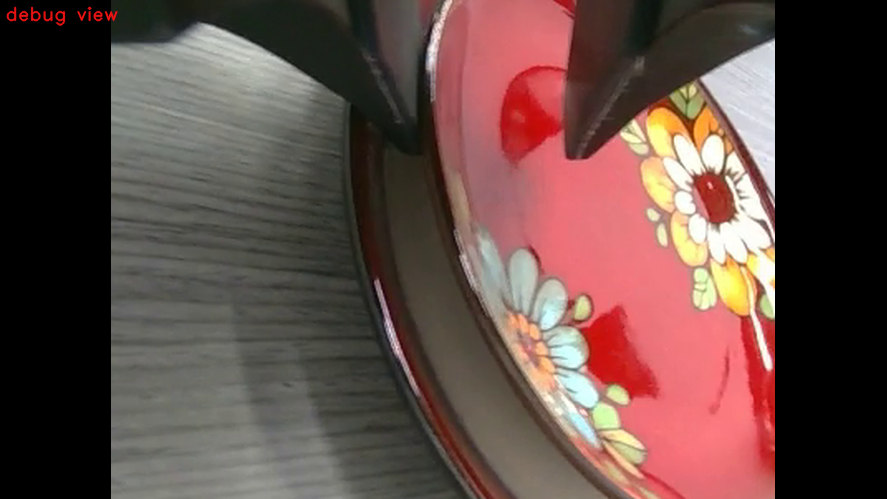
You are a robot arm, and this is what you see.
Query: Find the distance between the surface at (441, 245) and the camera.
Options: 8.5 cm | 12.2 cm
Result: 12.2 cm
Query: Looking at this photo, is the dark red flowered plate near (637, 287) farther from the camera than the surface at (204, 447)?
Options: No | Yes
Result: Yes
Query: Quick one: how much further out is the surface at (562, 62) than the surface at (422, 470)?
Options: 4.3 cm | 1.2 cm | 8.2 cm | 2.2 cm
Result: 4.3 cm
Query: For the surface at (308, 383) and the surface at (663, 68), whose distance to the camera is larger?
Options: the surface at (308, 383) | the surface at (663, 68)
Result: the surface at (308, 383)
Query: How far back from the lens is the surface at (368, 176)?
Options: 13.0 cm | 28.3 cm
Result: 13.0 cm
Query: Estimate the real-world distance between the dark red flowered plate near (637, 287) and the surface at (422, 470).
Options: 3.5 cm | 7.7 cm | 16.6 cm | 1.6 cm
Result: 7.7 cm
